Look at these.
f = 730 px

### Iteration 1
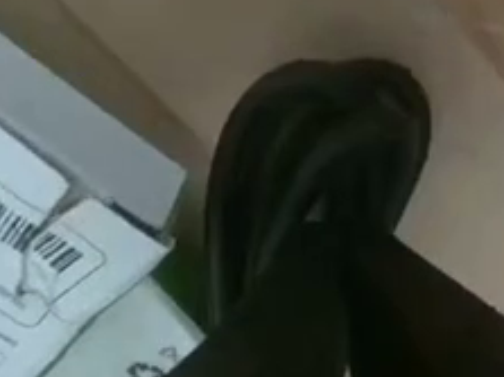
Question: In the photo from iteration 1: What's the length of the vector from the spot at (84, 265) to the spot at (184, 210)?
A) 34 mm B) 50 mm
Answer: A


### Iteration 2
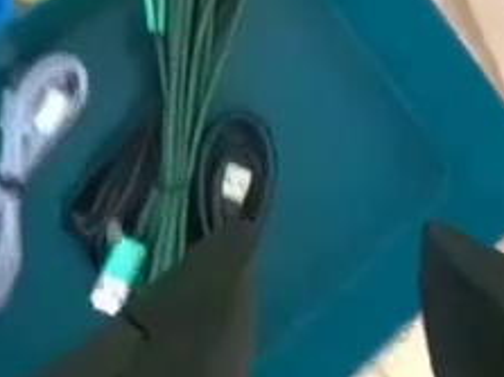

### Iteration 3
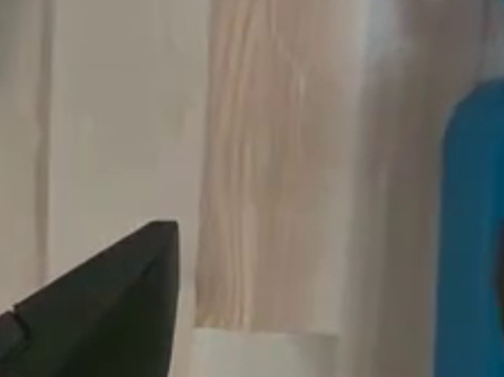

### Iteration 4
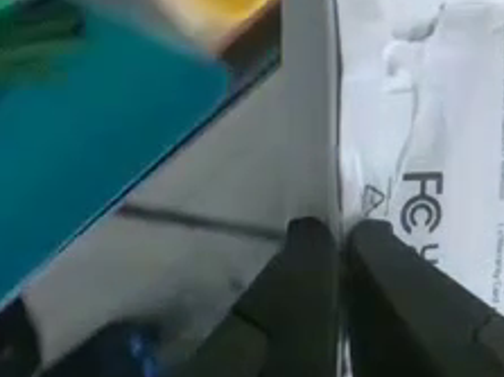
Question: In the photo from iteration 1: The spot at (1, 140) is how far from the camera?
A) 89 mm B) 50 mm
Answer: A

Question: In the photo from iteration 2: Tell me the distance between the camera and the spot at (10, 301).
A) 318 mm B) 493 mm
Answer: A

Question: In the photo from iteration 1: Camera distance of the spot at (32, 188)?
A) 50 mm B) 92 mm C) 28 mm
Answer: B

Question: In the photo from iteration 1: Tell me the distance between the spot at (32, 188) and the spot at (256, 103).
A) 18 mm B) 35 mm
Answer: B

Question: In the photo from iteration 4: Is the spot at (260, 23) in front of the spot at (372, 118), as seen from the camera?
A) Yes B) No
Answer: B

